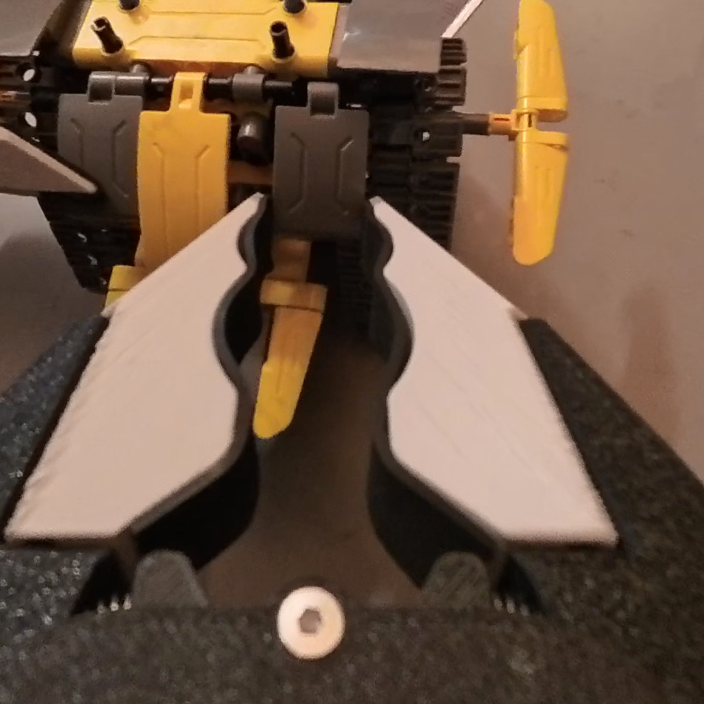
<question>Could you estimate how far pixel <212, 480> is from the camera in inches? No need to be exact.</question>
<answer>3 in</answer>
<question>Depth estimate for pixel <472, 231>, please. Answer in inches. No need to be exact.</question>
<answer>10 in</answer>
<question>Tell me the distance between the camera and pixel <329, 6>. Answer in inches. No need to be exact.</question>
<answer>6 in</answer>
<question>How far is it from pixel <375, 210> over to pixel <552, 273> in inches? No need to be exact.</question>
<answer>6 in</answer>
<question>Looking at this photo, what's the depth of pixel <552, 273> in inches? No need to be exact.</question>
<answer>10 in</answer>
